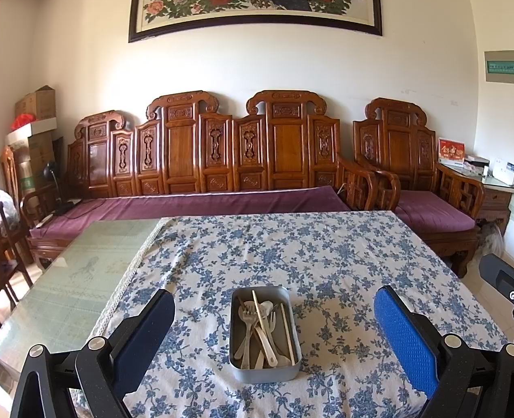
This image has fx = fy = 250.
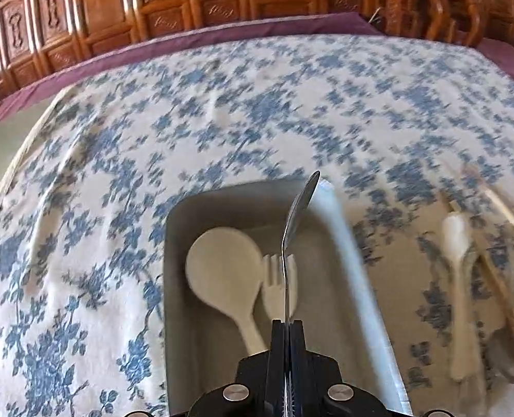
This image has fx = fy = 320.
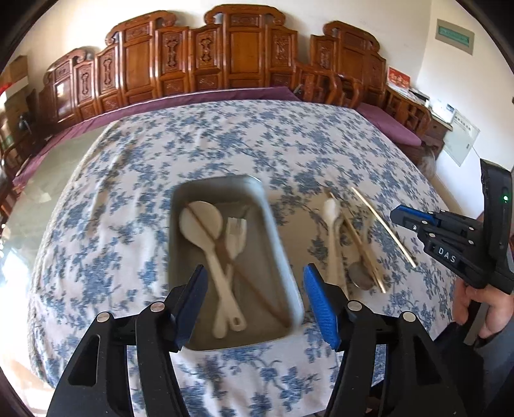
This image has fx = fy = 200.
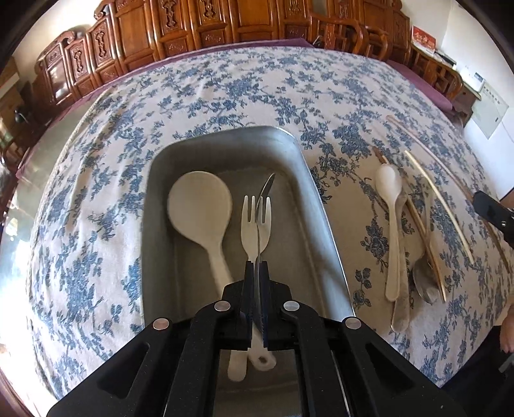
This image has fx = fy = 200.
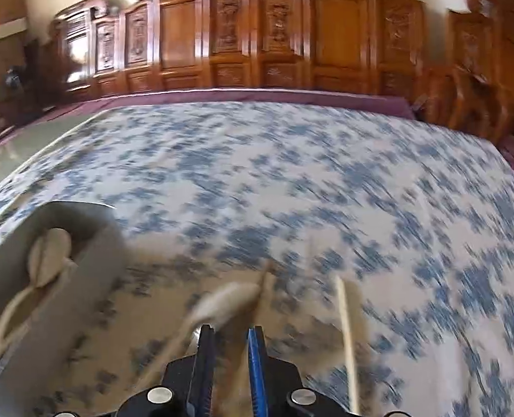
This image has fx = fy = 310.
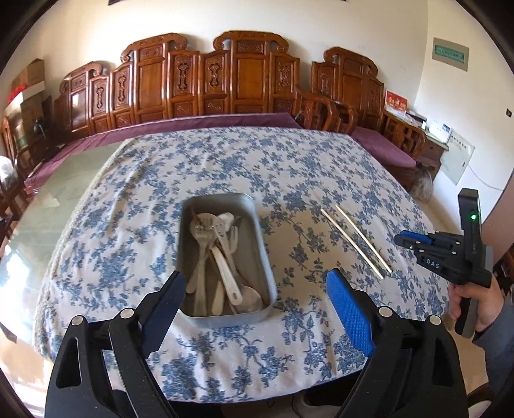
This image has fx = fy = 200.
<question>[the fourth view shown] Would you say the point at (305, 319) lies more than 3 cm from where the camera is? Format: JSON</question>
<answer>{"answer": true}</answer>
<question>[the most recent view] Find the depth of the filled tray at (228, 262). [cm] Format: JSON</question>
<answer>{"answer_cm": 28}</answer>
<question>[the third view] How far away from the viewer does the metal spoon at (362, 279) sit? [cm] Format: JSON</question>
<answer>{"answer_cm": 24}</answer>
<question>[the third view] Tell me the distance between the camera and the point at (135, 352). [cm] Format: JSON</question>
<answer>{"answer_cm": 16}</answer>
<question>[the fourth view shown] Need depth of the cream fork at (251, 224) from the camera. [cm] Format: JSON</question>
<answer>{"answer_cm": 16}</answer>
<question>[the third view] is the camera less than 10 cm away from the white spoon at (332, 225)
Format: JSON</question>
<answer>{"answer": false}</answer>
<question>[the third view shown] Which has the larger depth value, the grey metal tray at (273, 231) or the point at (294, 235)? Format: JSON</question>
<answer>{"answer": "point at (294, 235)"}</answer>
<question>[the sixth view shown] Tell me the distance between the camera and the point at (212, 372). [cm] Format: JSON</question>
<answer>{"answer_cm": 19}</answer>
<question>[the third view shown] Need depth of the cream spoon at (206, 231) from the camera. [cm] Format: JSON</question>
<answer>{"answer_cm": 25}</answer>
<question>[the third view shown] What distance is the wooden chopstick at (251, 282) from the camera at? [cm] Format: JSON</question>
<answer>{"answer_cm": 23}</answer>
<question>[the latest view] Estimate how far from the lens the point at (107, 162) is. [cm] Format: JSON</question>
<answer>{"answer_cm": 51}</answer>
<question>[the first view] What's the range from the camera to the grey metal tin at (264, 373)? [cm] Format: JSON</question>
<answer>{"answer_cm": 34}</answer>
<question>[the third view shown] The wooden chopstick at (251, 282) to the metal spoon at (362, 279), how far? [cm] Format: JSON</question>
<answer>{"answer_cm": 15}</answer>
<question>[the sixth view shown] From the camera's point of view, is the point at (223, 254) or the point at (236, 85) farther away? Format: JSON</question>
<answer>{"answer": "point at (236, 85)"}</answer>
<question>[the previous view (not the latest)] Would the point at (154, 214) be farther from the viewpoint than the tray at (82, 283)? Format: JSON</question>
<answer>{"answer": true}</answer>
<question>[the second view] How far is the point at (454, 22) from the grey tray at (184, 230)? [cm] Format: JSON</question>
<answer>{"answer_cm": 101}</answer>
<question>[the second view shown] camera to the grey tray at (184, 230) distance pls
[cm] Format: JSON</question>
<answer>{"answer_cm": 23}</answer>
